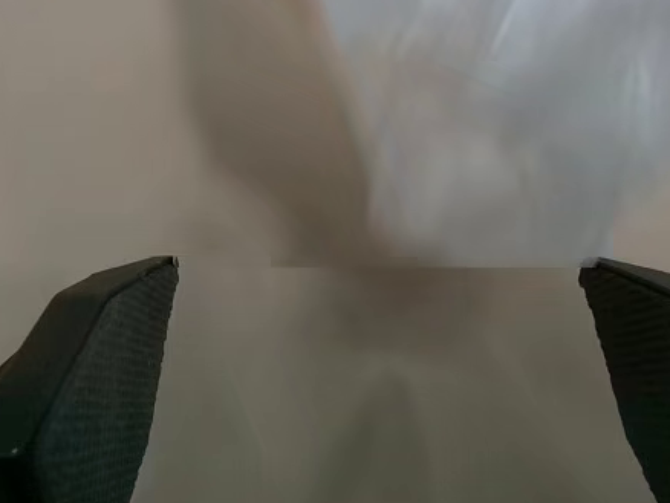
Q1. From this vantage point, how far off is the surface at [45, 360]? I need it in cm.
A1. 6.4 centimetres

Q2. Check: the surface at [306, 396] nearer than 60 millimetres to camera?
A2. no

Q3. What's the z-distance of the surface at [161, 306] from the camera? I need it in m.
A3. 0.094 metres

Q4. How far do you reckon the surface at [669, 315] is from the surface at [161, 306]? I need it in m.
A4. 0.072 metres

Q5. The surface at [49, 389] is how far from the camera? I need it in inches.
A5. 2.4 inches

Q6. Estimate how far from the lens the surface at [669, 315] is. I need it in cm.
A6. 7.9 centimetres

